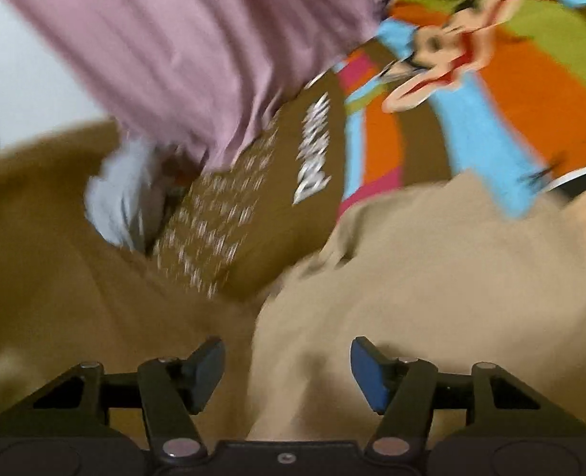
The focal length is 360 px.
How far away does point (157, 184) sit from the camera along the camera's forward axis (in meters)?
1.20

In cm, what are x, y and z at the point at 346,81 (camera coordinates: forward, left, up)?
(81.6, -13.3, 38.6)

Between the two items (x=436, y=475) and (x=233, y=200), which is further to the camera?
(x=233, y=200)

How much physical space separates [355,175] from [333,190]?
3.9 cm

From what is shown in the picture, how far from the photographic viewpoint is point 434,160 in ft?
1.22

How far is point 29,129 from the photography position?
149.2 cm

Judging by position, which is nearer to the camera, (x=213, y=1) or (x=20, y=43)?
(x=213, y=1)

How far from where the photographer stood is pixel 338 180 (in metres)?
0.52

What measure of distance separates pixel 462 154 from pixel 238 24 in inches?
38.68

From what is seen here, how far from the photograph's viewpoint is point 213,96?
1.09 m

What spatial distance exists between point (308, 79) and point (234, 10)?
35.5 centimetres

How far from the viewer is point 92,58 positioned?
115.6cm

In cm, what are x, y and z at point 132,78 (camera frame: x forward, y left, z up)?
(119.9, 62.3, 63.5)

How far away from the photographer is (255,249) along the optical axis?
0.56m

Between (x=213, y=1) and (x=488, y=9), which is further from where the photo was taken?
(x=213, y=1)

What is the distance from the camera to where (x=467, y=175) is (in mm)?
279

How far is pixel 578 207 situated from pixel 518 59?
0.23m
